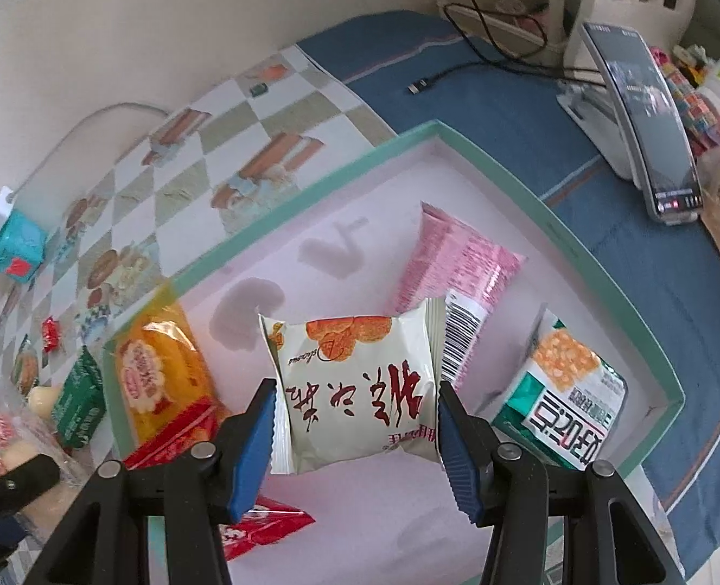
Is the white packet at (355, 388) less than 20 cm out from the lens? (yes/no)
Yes.
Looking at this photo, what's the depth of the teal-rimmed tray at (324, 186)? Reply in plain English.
Its depth is about 20.3 cm.
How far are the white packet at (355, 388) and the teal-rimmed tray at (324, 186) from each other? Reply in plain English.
About 13.8 cm, straight-line.
